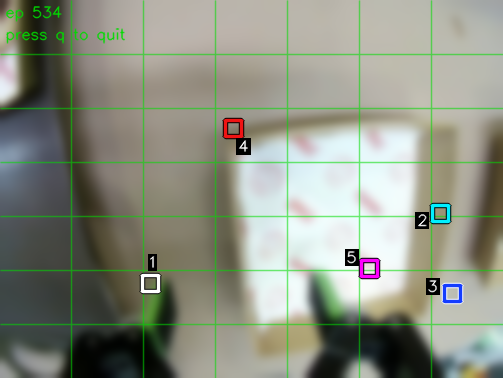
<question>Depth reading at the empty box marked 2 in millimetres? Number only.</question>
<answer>162</answer>
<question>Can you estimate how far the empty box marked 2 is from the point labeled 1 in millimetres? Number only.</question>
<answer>207</answer>
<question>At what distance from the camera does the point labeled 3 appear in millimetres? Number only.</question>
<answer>221</answer>
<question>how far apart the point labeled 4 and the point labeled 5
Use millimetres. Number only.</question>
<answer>137</answer>
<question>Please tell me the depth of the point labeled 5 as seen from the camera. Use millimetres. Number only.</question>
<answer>189</answer>
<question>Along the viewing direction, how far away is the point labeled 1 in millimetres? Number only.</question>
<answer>187</answer>
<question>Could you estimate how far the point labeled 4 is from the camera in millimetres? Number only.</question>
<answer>158</answer>
